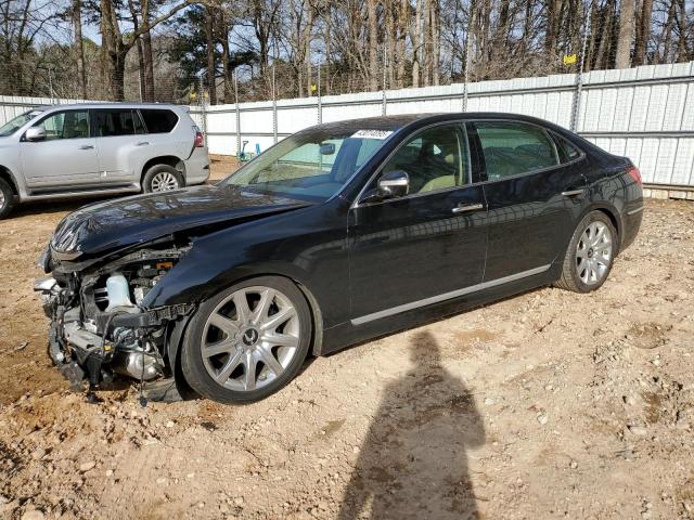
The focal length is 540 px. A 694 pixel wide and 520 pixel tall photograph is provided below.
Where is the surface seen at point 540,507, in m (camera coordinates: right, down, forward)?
(0.82, 1.05, 2.28)

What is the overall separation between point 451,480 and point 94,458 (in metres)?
1.73

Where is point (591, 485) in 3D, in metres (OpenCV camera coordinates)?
(1.10, 1.01, 2.40)

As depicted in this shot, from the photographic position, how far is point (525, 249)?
13.7 feet

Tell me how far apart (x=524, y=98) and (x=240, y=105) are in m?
12.4

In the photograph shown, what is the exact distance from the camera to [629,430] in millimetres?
2803

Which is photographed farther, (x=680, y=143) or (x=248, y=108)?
(x=248, y=108)

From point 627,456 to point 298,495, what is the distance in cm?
159

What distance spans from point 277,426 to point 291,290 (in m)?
0.75

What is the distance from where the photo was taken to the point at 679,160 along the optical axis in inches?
365

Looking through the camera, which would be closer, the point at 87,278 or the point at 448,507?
the point at 448,507

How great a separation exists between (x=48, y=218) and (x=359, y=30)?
77.1 feet

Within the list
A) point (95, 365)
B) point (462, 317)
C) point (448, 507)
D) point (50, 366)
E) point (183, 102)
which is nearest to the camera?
point (448, 507)

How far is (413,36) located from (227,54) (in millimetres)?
17363

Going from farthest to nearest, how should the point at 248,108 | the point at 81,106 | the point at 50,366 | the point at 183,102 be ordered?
the point at 183,102
the point at 248,108
the point at 81,106
the point at 50,366

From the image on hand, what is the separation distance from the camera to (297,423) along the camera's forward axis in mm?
2941

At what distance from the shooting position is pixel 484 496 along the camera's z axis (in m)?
2.36

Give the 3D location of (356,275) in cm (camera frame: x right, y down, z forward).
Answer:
(6, 10, 329)

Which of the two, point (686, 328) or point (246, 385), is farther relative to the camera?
point (686, 328)

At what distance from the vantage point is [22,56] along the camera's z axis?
26688 mm

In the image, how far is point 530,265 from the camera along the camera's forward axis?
14.0ft

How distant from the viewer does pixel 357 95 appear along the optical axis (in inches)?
590

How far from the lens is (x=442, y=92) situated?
41.2ft
